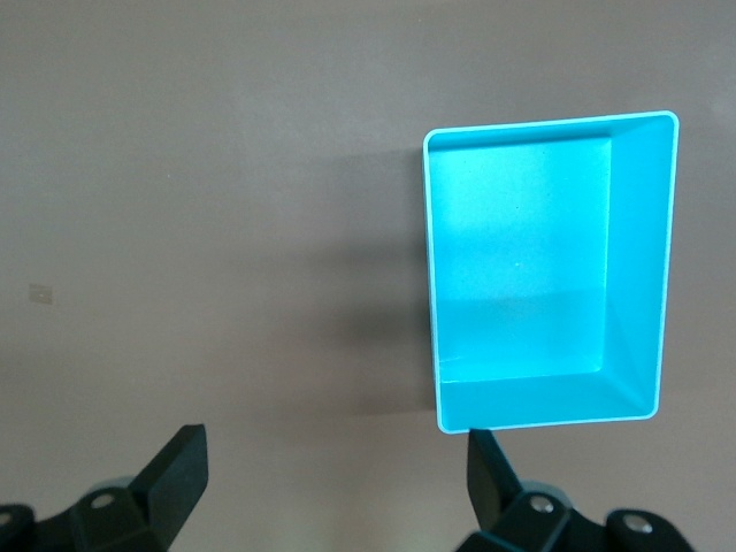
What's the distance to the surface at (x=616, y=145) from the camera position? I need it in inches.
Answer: Looks like 19.8 in.
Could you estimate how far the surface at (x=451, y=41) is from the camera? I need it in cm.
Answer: It's roughly 49.3 cm from the lens.
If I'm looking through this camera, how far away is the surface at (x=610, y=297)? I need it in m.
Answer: Roughly 0.544 m from the viewpoint.
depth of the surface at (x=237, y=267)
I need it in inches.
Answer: It's 21.6 in away.
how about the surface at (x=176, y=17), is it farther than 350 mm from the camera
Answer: Yes.
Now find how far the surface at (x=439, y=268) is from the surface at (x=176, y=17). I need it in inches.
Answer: roughly 16.2 in
